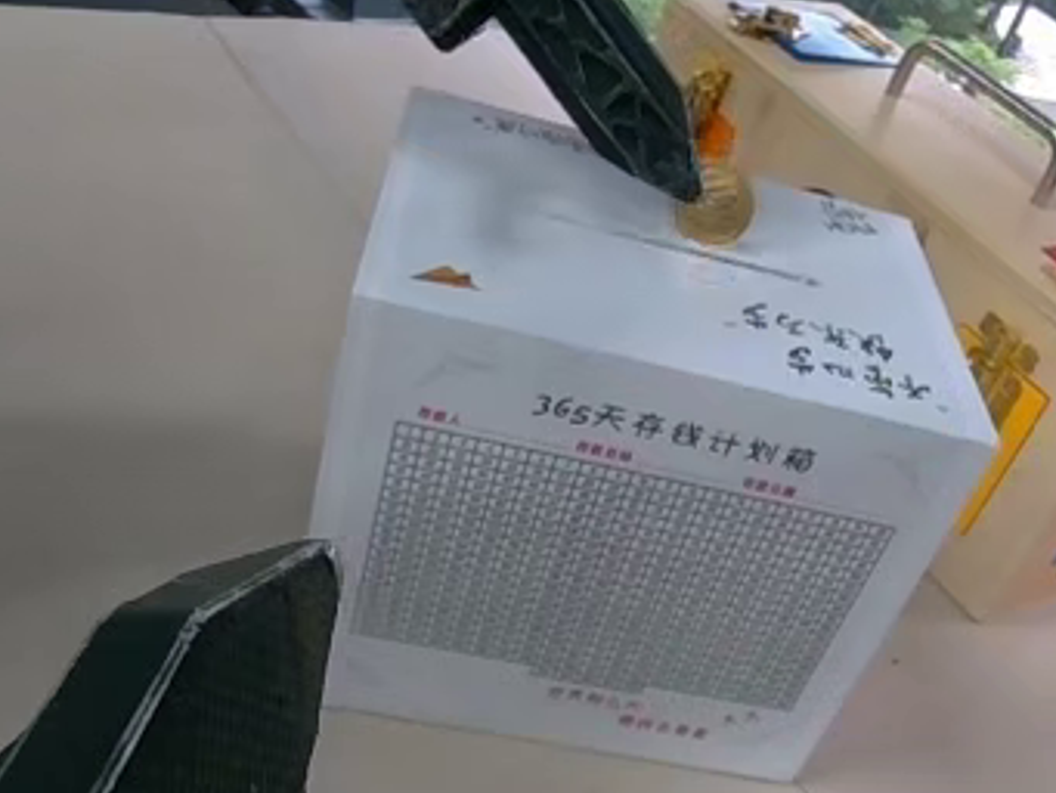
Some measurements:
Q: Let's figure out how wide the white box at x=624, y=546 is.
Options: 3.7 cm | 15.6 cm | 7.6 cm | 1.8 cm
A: 15.6 cm
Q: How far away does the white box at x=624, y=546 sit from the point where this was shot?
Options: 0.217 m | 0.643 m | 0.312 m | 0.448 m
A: 0.312 m
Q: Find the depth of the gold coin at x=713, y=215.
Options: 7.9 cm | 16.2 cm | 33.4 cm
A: 33.4 cm
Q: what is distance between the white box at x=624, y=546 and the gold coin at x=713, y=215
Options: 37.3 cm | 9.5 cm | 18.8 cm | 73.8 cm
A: 9.5 cm
